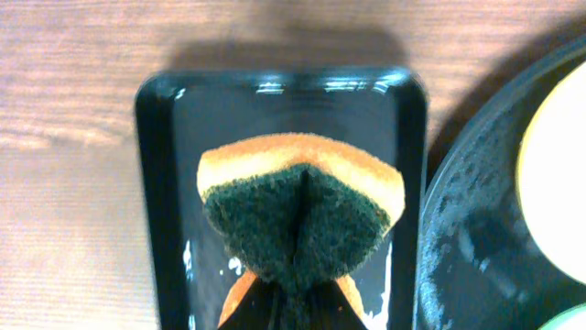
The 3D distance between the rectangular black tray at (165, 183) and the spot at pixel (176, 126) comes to 4.5 centimetres.
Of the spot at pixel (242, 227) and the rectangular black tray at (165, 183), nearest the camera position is the spot at pixel (242, 227).
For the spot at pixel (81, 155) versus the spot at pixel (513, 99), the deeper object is the spot at pixel (81, 155).
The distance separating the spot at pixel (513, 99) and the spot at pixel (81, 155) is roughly 33.1 centimetres.
